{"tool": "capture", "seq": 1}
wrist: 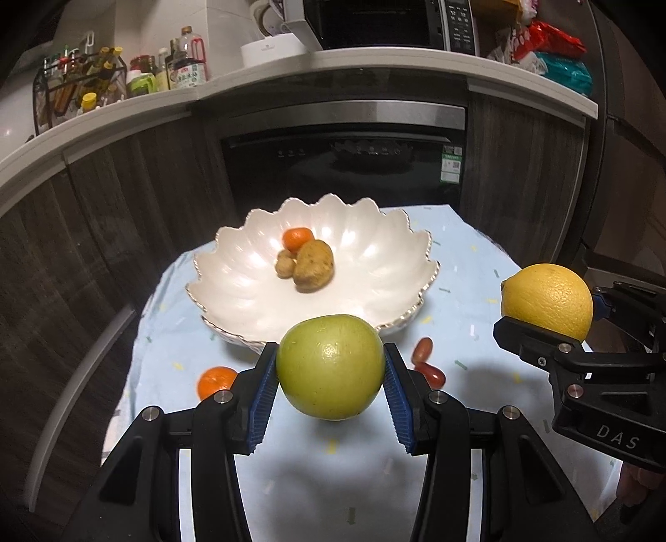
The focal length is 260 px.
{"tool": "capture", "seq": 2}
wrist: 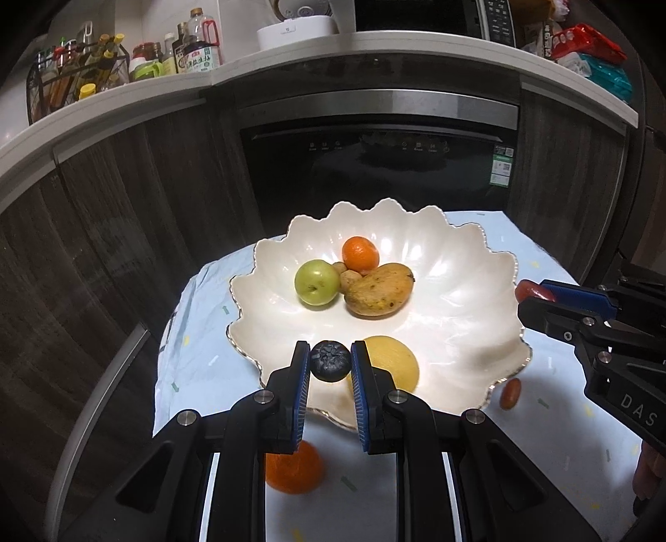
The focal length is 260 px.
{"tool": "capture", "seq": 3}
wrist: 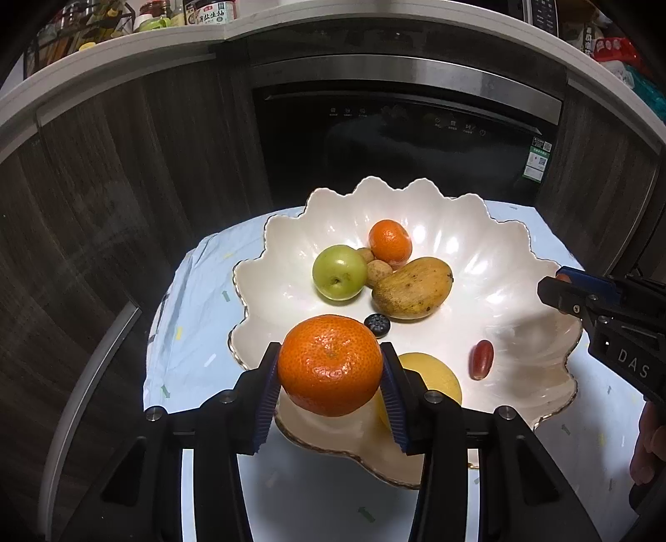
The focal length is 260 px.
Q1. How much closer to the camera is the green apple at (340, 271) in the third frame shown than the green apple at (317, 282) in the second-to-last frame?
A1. 1.9 inches.

